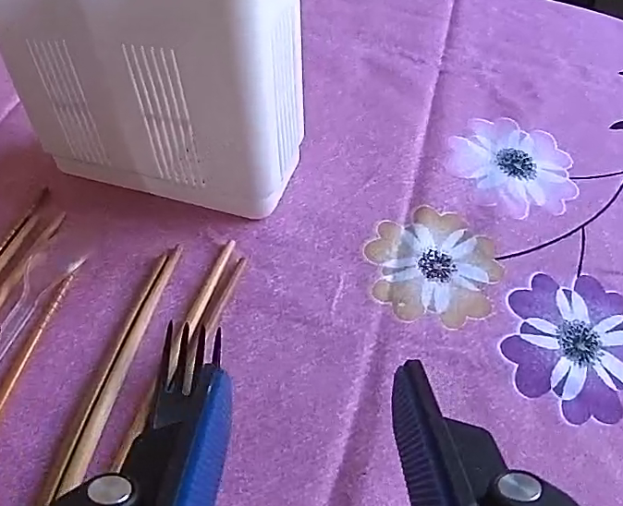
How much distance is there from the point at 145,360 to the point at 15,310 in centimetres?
7.5

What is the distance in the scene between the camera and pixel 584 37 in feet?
1.227

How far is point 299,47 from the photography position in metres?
0.232

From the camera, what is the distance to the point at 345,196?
0.917ft

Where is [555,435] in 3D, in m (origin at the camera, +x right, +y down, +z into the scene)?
(0.096, 0.072, 0.202)

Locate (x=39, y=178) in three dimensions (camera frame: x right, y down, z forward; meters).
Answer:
(-0.154, -0.042, 0.296)

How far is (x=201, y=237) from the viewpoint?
0.266 metres

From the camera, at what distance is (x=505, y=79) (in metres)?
0.337

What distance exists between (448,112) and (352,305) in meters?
0.143

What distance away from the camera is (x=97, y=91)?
0.746 ft

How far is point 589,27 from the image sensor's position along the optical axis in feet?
1.262

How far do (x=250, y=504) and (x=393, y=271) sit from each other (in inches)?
4.64

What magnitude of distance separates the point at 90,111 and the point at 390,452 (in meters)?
0.194

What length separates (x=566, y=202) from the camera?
0.274 meters

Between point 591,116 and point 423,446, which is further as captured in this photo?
point 591,116

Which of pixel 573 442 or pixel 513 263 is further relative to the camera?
pixel 513 263

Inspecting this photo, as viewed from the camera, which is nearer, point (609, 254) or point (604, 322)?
point (604, 322)

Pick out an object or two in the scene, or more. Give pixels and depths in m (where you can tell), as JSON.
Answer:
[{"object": "pink flowered tablecloth", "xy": [494, 79], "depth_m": 0.337}, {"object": "fork", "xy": [183, 375]}]
